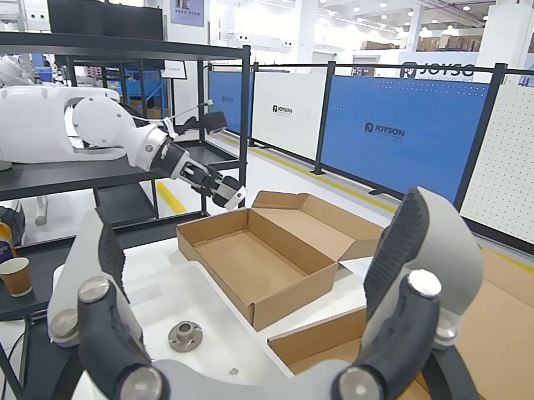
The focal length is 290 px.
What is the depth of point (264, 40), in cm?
577.0
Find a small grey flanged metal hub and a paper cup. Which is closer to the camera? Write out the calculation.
Small grey flanged metal hub: pixel (184, 337), depth ≈ 43.6 cm
Paper cup: pixel (14, 272), depth ≈ 72.5 cm
Comparison: 43.6 < 72.5
Closer: small grey flanged metal hub
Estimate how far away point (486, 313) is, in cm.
40.6
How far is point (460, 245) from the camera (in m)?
0.081
